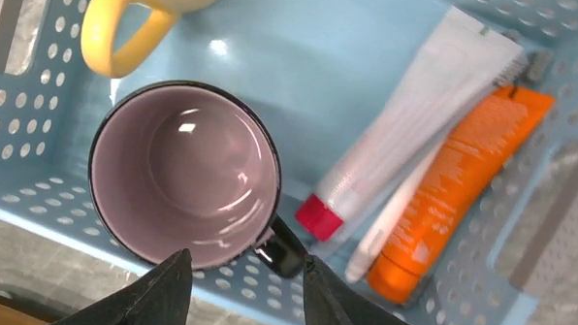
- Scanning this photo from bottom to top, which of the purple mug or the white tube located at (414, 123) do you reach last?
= the white tube
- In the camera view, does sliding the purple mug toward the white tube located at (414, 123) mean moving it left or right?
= right
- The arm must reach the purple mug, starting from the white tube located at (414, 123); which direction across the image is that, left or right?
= left
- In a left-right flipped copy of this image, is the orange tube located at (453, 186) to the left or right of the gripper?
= left
